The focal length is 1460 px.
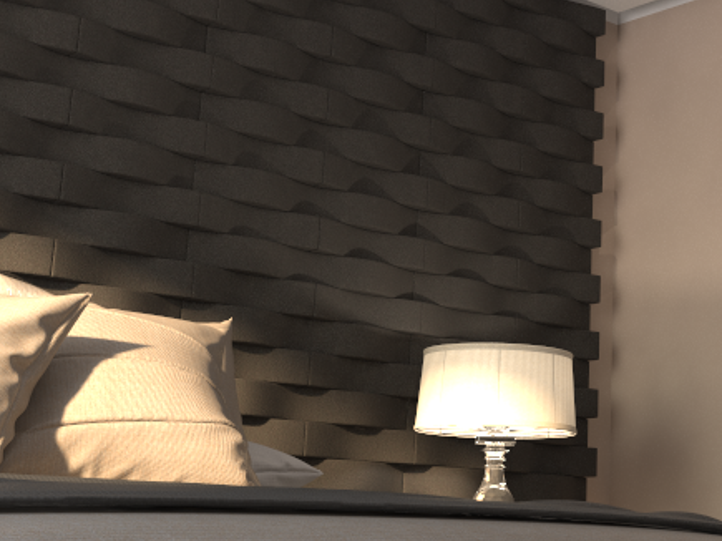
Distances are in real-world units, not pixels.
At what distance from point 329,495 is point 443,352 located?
2.11 metres

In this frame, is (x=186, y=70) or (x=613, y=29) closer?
(x=186, y=70)

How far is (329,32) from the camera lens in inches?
177

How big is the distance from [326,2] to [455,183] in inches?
28.1

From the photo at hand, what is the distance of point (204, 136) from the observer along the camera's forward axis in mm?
4184

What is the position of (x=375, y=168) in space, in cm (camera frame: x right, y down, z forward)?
(5, -32, 459)

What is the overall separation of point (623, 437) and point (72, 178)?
2.19 meters

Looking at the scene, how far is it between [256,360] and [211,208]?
450mm

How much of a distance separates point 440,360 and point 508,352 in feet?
0.66

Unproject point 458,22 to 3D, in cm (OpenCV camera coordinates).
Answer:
(32, -83, 485)

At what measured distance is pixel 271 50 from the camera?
14.3 feet

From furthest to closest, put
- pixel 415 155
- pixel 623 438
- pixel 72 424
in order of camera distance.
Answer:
pixel 623 438 > pixel 415 155 > pixel 72 424

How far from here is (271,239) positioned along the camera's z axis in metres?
4.32

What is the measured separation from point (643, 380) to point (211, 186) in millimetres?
1751

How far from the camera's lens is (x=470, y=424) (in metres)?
4.00

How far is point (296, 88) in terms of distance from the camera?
4.41m

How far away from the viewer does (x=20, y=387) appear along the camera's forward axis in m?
2.65

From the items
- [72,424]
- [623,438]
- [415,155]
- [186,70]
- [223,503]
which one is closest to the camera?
[223,503]

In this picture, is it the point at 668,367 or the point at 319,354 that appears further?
the point at 668,367

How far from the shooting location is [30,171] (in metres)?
3.88

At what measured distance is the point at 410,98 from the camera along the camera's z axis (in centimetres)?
470

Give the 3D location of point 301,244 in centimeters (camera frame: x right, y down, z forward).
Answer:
(-17, -8, 435)

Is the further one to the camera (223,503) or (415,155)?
(415,155)
